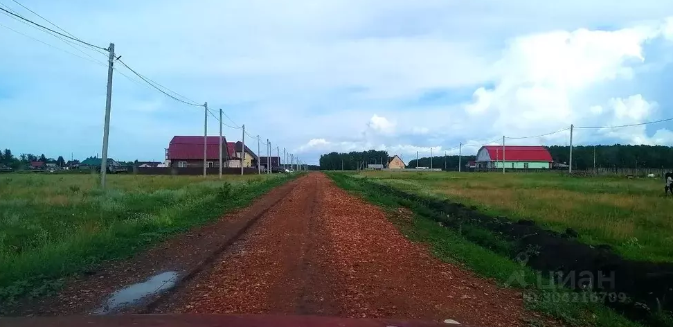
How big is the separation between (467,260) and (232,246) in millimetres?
5010

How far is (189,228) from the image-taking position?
1424cm

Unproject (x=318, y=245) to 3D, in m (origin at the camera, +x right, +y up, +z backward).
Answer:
(-0.39, -1.83, -11.07)

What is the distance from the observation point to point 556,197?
22.7 m

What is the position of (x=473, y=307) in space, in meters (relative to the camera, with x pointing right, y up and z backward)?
(1.78, -1.88, -6.45)

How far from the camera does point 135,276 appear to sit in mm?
8133

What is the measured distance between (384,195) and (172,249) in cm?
2070

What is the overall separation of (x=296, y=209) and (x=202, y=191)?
31.7 ft

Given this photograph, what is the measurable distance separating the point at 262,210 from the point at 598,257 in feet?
44.5

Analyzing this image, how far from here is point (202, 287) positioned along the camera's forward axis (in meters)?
7.19

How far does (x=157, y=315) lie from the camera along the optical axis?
4.57m

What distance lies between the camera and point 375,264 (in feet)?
29.8

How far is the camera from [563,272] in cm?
878

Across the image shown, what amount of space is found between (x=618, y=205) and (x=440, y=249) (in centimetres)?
1005

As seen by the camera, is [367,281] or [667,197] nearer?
[367,281]

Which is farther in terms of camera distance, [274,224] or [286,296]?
[274,224]

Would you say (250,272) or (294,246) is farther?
(294,246)

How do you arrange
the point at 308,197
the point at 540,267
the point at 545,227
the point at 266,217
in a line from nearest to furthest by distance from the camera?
the point at 540,267
the point at 545,227
the point at 266,217
the point at 308,197

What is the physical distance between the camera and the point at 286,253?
1009 centimetres

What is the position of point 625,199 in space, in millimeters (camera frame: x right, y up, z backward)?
(11863, -1467, -20335)

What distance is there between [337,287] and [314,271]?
1.20 meters

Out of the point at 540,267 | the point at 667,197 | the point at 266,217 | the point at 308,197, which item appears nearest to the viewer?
the point at 540,267

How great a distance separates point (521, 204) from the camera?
19.7 meters
